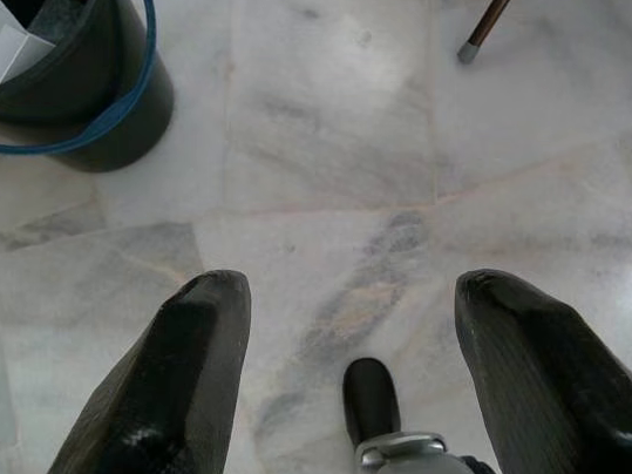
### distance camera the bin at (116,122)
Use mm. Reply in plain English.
From where the picture was taken, the bin at (116,122) is about 605 millimeters away.

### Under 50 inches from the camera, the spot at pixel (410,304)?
yes

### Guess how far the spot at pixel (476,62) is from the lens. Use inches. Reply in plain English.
Looking through the camera, the spot at pixel (476,62) is about 29.3 inches away.

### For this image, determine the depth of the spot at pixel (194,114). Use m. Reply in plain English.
The camera sees the spot at pixel (194,114) at a depth of 0.759 meters.

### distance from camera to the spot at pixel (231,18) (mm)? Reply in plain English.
The distance from the camera to the spot at pixel (231,18) is 793 millimeters.

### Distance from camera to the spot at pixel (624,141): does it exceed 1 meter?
no

